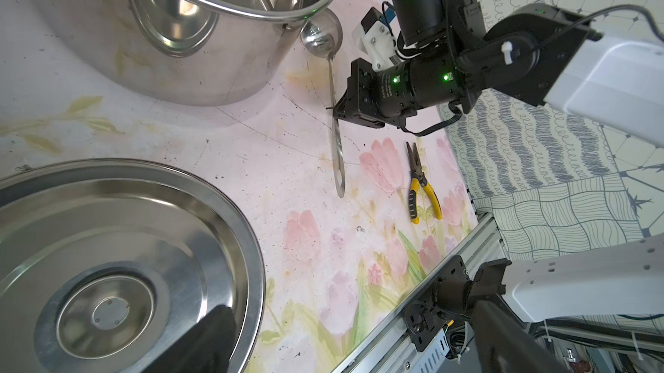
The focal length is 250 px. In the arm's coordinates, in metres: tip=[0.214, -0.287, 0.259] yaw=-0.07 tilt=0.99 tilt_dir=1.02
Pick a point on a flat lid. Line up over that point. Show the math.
Flat lid: at (116, 267)
Where the gripper would land: (228, 292)
Error right in the picture ≈ -0.098 m
Error up in the picture ≈ 0.023 m
Picture right, in the arm's axes = (cos(yaw), sin(yaw)) = (cos(-0.07), sin(-0.07)) = (0.998, -0.070)
Picture up, in the arm's axes = (-sin(yaw), cos(yaw)) = (0.070, 0.998)
Move = error right · picture right + error up · picture up = -0.098 · (0.998, -0.070) + 0.023 · (0.070, 0.998) = (-0.096, 0.030) m
Target = tip + move = (0.214, -0.287) + (-0.096, 0.030) = (0.118, -0.257) m
Length of the move = √((-0.096)² + 0.030²) = 0.101 m
Lined up before the move (within 0.02 m)? 0.101 ≥ 0.02, so no
